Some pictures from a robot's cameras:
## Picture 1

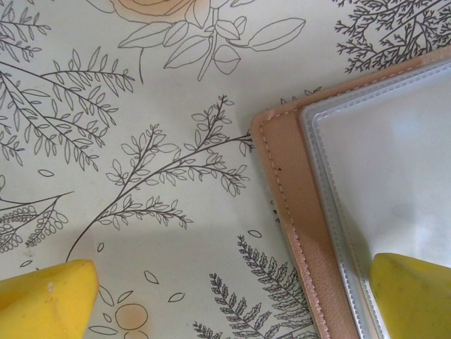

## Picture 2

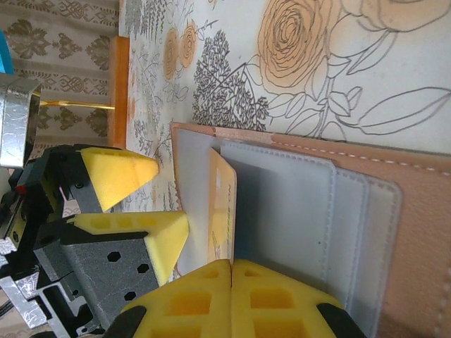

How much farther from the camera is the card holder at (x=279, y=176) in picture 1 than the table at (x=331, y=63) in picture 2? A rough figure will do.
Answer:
2cm
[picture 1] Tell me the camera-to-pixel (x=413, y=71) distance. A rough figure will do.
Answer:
~9cm
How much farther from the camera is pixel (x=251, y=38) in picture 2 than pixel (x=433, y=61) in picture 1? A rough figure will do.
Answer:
2cm
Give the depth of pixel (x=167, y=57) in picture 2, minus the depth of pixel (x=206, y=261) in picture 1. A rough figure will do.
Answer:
12cm
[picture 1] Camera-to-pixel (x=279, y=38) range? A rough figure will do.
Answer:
~9cm
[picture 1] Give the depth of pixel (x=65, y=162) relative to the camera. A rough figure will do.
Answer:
~10cm
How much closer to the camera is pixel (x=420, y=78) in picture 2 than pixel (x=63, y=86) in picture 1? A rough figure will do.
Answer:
4cm
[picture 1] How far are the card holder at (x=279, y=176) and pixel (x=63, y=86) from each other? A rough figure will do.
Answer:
~8cm
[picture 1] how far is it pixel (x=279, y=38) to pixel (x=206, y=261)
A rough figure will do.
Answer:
~8cm
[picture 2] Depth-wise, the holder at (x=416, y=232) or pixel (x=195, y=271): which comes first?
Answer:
The holder at (x=416, y=232)
